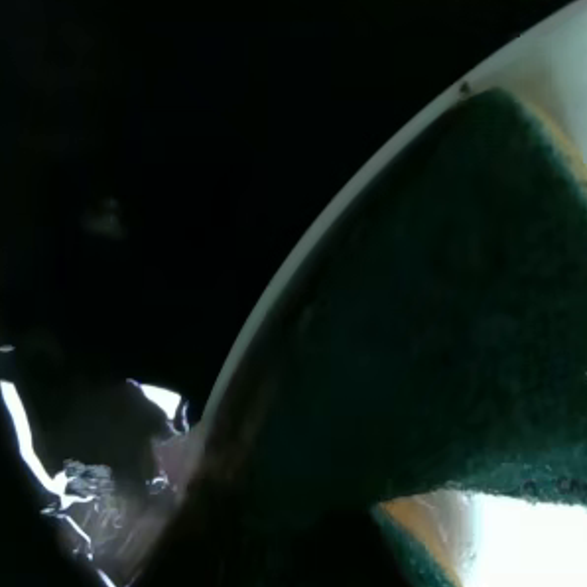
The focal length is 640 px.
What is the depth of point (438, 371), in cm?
9.0
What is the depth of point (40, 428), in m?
0.103
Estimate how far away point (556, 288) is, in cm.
9.2
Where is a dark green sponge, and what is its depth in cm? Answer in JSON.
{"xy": [467, 371], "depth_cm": 9.1}
